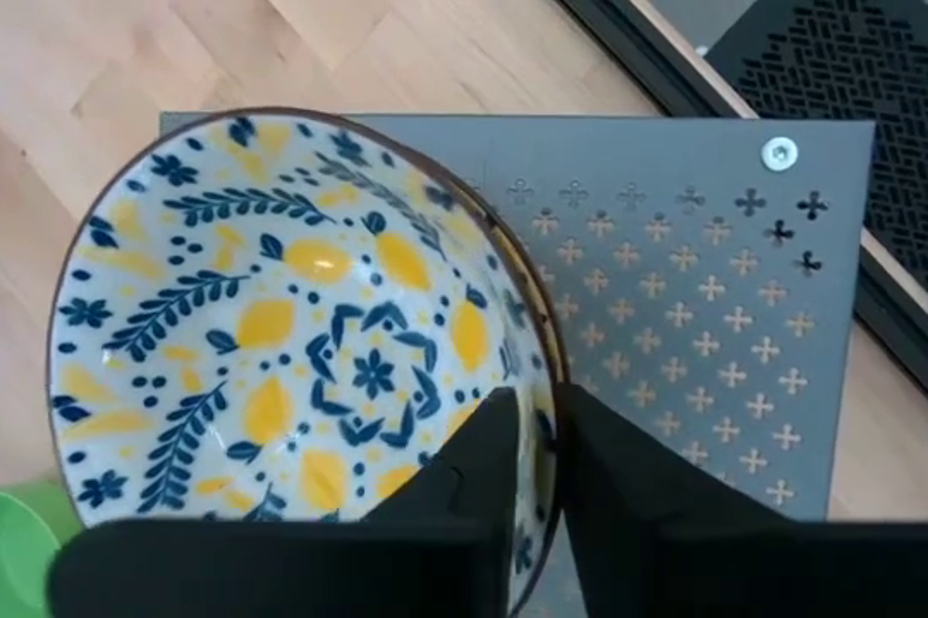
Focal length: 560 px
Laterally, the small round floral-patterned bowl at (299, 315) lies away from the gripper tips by 2.2 inches left.
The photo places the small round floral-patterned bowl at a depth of 5.6 inches.
